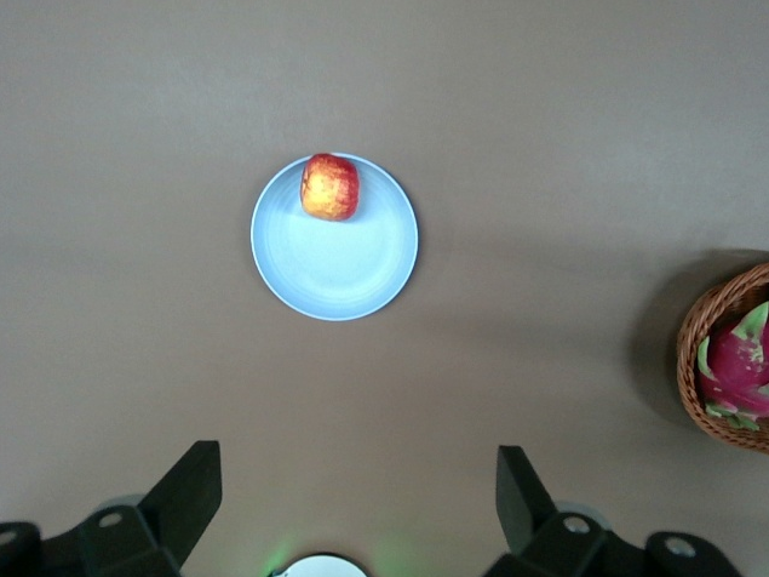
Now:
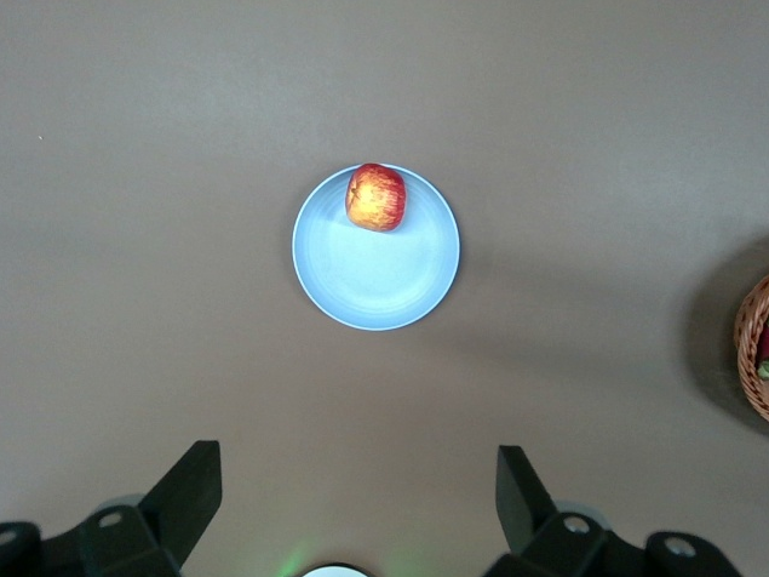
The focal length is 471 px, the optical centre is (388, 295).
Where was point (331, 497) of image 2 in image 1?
[311, 487]
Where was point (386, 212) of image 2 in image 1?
[339, 201]
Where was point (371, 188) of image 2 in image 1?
[321, 178]
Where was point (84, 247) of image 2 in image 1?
[47, 254]
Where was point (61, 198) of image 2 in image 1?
[19, 206]
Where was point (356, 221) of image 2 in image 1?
[310, 211]
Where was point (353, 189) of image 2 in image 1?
[305, 180]
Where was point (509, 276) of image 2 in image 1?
[471, 259]
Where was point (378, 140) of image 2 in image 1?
[330, 129]
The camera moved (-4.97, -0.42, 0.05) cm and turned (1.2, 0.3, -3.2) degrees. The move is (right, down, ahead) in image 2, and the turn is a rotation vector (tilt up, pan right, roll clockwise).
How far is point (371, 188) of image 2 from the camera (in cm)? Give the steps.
Match in image 1: (321, 178)
Lens distortion: small
Without the rotation = (321, 178) rotated by (-1.2, -0.3, 3.2) degrees = (325, 185)
Disparity in x = 325 - 371 = -46 px
Pixels from centre = 325 - 388 = -63 px
Depth = (focal length * move right - pixels from centre * move ahead) / disparity = (471 * (-4.97) - (-63) * 0.05) / (-46) = (-2340.87 - (-3.15)) / (-46) = -2337.72 / (-46) = 50.8 cm
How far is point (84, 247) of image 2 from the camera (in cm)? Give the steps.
Match in image 1: (47, 254)
Lens distortion: small
Without the rotation = (47, 254) rotated by (-1.2, -0.3, 3.2) degrees = (46, 245)
Disparity in x = 46 - 84 = -38 px
Pixels from centre = 46 - 388 = -342 px
Depth = (focal length * move right - pixels from centre * move ahead) / disparity = (471 * (-4.97) - (-342) * 0.05) / (-38) = (-2340.87 - (-17.1)) / (-38) = -2323.77 / (-38) = 61.2 cm
